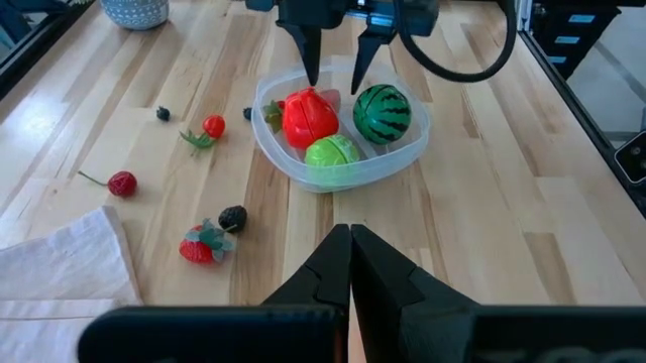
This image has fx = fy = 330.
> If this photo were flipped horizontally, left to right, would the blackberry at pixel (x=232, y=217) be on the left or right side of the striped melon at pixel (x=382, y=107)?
right
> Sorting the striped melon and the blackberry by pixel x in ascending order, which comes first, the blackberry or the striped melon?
the blackberry
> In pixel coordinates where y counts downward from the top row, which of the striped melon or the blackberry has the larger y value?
the blackberry
